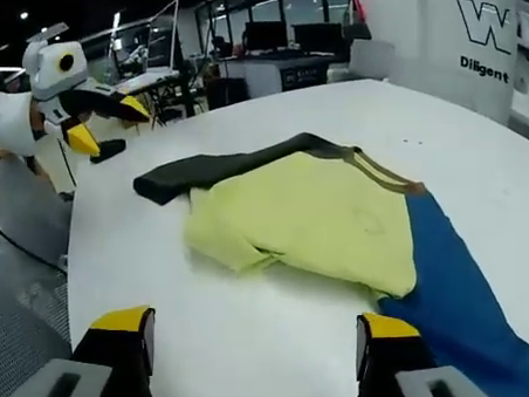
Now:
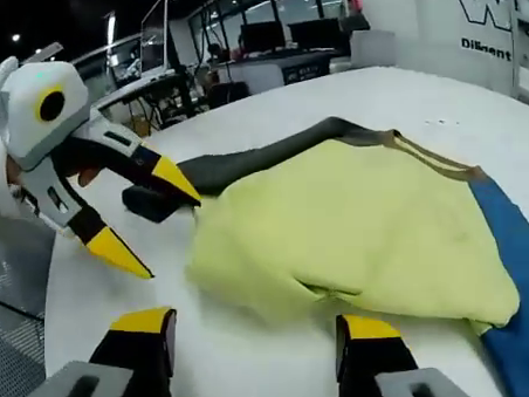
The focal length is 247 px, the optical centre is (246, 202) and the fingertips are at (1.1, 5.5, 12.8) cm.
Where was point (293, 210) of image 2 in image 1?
[256, 202]
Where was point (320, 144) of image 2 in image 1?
[290, 155]
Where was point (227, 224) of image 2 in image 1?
[212, 208]
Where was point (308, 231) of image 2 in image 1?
[263, 216]
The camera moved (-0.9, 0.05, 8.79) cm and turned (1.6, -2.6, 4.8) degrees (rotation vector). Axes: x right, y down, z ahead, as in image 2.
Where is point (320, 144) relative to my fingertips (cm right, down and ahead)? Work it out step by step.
Same point in image 1: (290, 155)
Lens distortion: too large to triangulate
Depth by eye ≈ 27.6 cm
Right of the camera ≈ 8.6 cm
Down from the camera ≈ -6.7 cm
Offset = (right, down, depth) - fingertips = (8.6, -6.7, 27.6) - (1.1, 5.5, 12.8) = (7.5, -12.2, 14.8) cm
Between the fingers? no
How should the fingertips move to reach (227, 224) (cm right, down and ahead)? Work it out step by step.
Same point in image 1: (212, 208)
Lens distortion: small
Corrected for the turn = (212, 208) rotated by (-1.6, 2.6, -4.8) degrees = (224, 217)
Disparity in y = 217 - 224 = -7 px, too small to triangulate
Depth by eye ≈ 13.6 cm
Right of the camera = (x - centre x) · depth / focal length = (227 - 246) · 13.6 / 247 = -1.0 cm
Down from the camera = (y - centre y) · depth / focal length = (224 - 202) · 13.6 / 247 = 1.2 cm
Offset = (right, down, depth) - fingertips = (-1.0, 1.2, 13.6) - (1.1, 5.5, 12.8) = (-2.1, -4.3, 0.8) cm
Between the fingers? no
